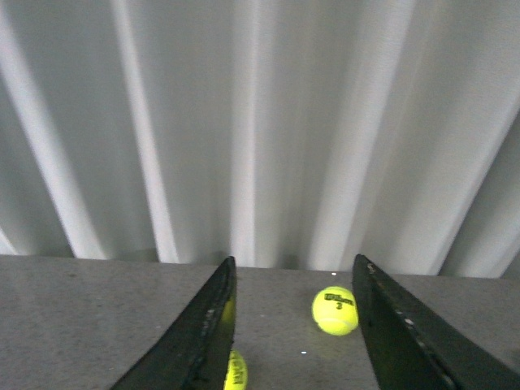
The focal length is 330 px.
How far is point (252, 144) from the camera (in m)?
0.452
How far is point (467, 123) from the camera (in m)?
0.433
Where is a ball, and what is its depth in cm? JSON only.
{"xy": [335, 310], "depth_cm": 46.2}
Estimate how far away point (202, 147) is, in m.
0.485
